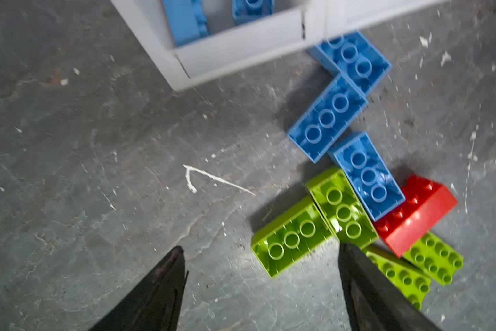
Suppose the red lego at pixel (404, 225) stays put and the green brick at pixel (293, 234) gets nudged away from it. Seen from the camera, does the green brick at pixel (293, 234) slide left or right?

left

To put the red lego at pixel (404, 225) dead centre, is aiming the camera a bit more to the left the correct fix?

no

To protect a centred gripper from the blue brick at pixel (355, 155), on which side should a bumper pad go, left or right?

right

